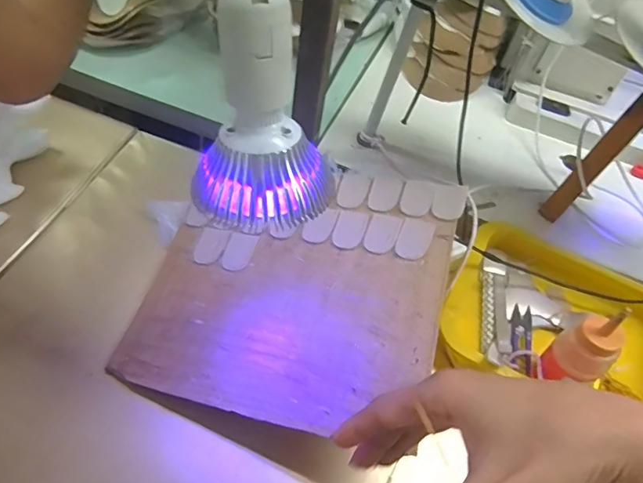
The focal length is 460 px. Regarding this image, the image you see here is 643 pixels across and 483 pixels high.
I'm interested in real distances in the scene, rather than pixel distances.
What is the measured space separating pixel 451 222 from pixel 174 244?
307 millimetres

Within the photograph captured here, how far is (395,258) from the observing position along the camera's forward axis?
18.50 inches

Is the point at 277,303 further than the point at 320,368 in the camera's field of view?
Yes

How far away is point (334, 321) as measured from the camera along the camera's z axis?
0.444 metres

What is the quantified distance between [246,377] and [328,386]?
7.7 centimetres

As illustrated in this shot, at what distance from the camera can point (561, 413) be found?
8.34 inches

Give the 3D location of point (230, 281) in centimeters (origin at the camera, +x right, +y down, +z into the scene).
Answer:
(-9.7, 4.2, 49.1)

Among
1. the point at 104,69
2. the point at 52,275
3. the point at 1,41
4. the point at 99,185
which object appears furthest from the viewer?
the point at 104,69

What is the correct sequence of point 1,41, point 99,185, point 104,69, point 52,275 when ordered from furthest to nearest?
1. point 104,69
2. point 99,185
3. point 52,275
4. point 1,41

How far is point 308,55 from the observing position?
18.47 inches

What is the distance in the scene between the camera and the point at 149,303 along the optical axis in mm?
484

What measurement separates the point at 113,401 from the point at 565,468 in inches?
15.22

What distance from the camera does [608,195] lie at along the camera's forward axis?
2.066 ft

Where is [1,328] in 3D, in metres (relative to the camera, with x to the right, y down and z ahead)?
(-0.329, 0.090, 0.462)

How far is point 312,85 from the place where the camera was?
498 mm

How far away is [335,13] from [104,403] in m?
0.429

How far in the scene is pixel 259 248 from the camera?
0.505m

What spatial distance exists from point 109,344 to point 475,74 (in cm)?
62.3

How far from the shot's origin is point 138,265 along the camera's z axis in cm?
51.7

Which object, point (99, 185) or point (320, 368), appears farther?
point (99, 185)

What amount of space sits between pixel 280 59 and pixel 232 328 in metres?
0.291

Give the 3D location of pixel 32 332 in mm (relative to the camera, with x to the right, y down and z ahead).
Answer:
(-299, 95, 466)

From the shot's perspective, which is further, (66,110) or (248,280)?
(66,110)
